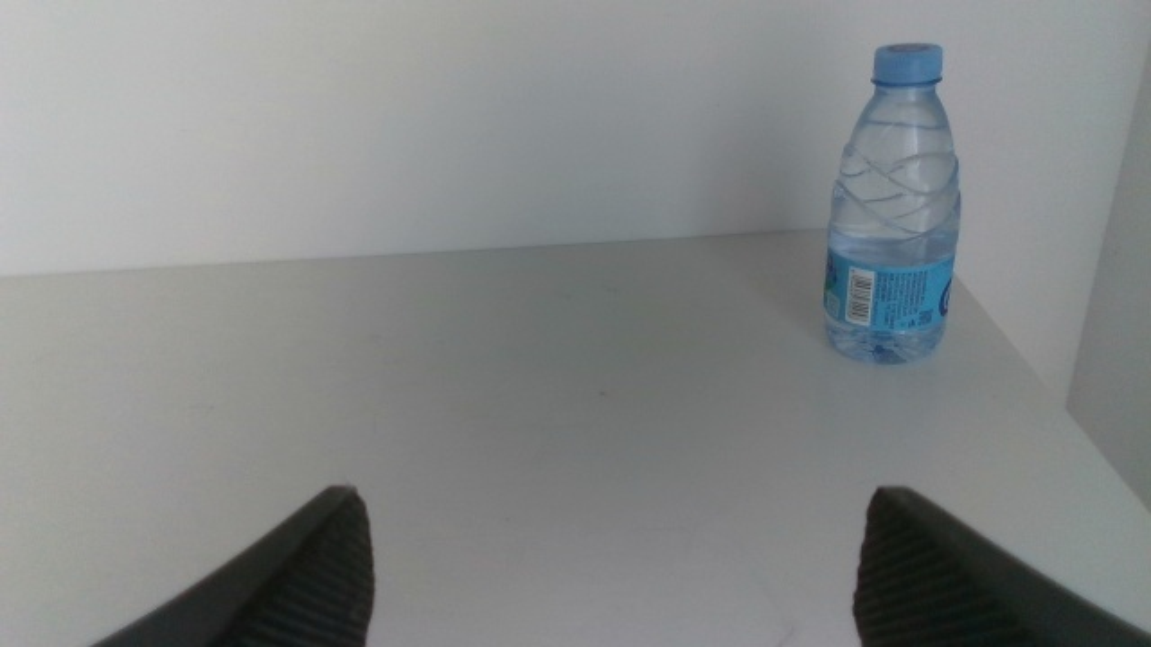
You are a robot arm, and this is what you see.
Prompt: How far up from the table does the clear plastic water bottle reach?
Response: It stands 0.163 meters high.

